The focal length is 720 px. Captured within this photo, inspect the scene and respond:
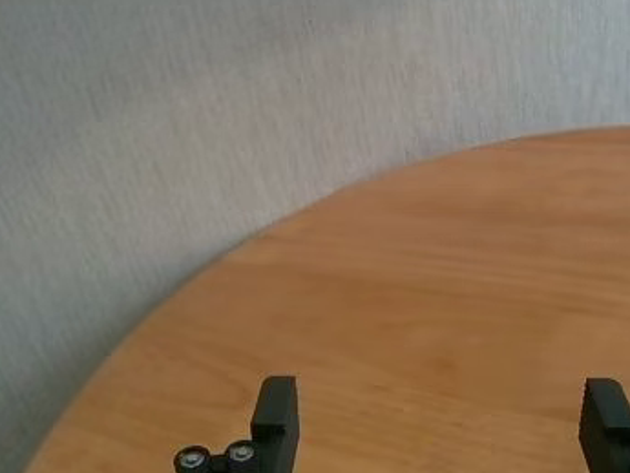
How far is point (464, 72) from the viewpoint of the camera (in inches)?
22.59

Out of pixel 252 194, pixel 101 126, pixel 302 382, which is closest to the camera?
pixel 302 382

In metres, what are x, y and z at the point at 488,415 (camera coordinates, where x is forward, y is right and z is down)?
(0.329, 0.081, 0.083)

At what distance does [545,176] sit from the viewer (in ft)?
1.630

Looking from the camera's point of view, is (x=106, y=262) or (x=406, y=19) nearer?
(x=106, y=262)

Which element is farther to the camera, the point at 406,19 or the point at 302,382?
the point at 406,19

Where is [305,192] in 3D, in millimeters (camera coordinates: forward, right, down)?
(541, -6, -33)

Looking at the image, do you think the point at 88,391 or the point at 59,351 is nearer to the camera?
the point at 88,391

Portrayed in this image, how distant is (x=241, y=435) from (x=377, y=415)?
0.221 ft

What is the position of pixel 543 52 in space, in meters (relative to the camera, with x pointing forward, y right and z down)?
(0.610, 0.201, -0.163)

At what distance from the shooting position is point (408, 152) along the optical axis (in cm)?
57.5

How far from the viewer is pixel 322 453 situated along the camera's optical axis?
33.7cm

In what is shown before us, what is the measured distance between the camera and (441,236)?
46.6cm

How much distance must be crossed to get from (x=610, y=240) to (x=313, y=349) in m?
0.189

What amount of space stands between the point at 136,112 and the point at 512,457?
11.91 inches

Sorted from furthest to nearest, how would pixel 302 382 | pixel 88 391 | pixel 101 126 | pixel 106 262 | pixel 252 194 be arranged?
1. pixel 252 194
2. pixel 106 262
3. pixel 101 126
4. pixel 88 391
5. pixel 302 382

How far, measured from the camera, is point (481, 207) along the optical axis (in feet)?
1.583

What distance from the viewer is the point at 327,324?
418 mm

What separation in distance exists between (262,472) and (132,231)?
0.358 meters

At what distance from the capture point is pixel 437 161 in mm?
556

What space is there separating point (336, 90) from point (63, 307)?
9.32 inches

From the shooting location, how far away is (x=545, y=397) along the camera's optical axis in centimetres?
32.8

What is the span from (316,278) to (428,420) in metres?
0.147
